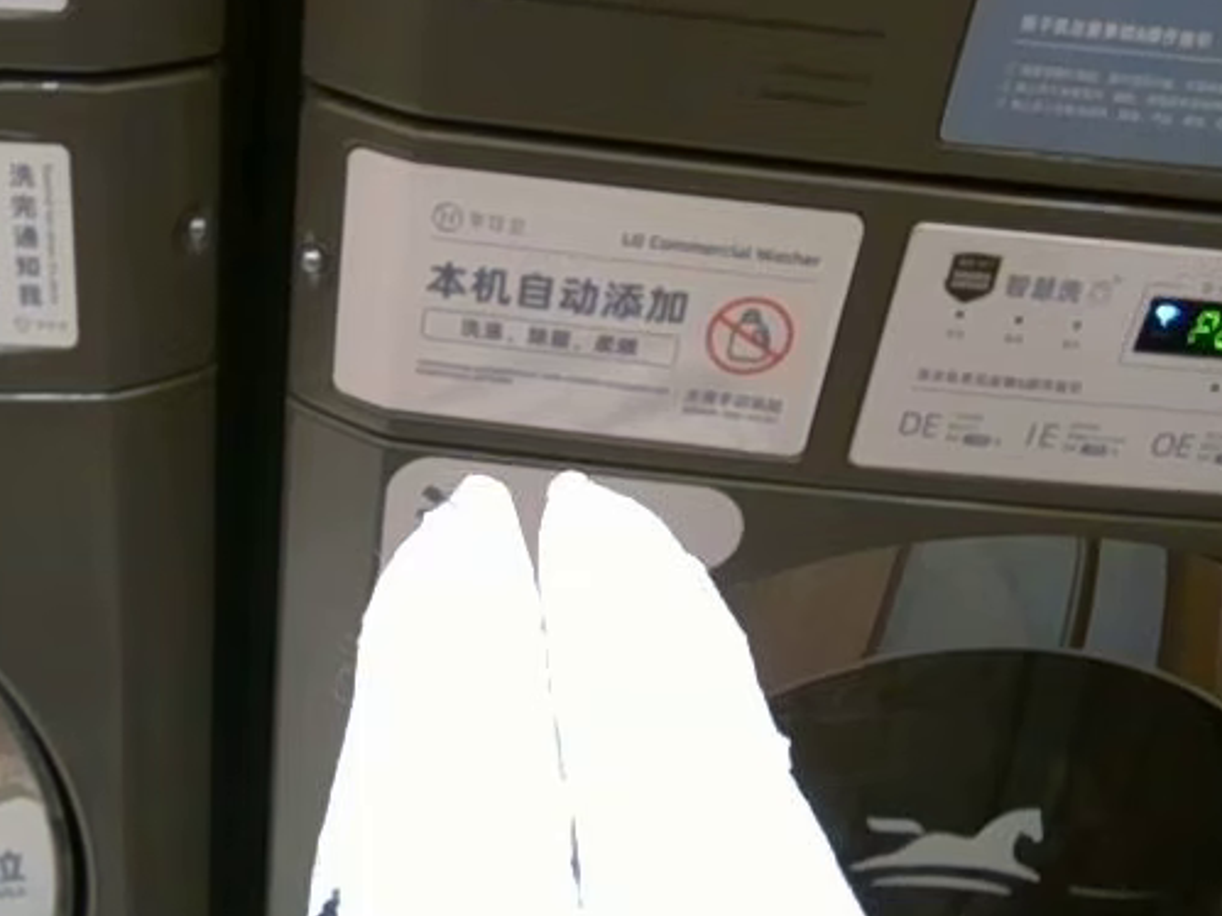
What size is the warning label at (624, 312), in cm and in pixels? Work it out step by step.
Actual size: about 18.8 cm
Edges: (341, 275), (829, 340)
Size in the image = sqrt((829 - 341)^2 + (340 - 275)^2) = 492 px
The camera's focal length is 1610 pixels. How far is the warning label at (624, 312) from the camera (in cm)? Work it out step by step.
Distance from the camera = focal length * actual size / size in the image = 1610 * 18.8 / 492 = 61.5 cm
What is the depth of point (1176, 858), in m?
0.818
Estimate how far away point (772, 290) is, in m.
0.602
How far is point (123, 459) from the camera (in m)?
0.685
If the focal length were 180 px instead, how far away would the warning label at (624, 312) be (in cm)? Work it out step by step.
Distance from the camera = focal length * actual size / size in the image = 180 * 18.8 / 492 = 6.9 cm
